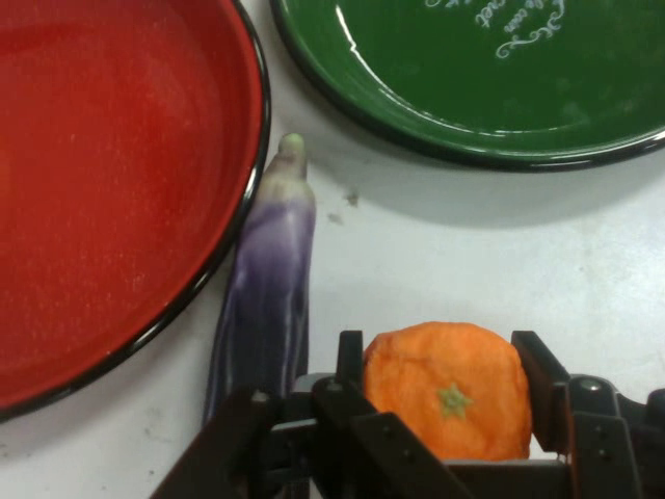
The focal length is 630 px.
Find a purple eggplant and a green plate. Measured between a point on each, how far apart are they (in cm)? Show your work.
Purple eggplant: pixel (266, 282), depth ≈ 22.5 cm
Green plate: pixel (489, 94), depth ≈ 27.5 cm
Offset in the image plane ≈ 12.2 cm
Depth offset = 27.5 - 22.5 = 5.0 cm
Total distance = sqrt(offset in the image plane^2 + depth offset^2) = sqrt(12.2^2 + 5.0^2) = 13.2 cm
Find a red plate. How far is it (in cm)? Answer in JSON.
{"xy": [115, 186], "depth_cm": 27.7}
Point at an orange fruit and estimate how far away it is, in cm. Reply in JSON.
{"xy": [448, 393], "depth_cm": 15.5}
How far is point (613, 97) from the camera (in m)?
0.268
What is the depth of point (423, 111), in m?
0.276
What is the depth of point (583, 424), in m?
0.112
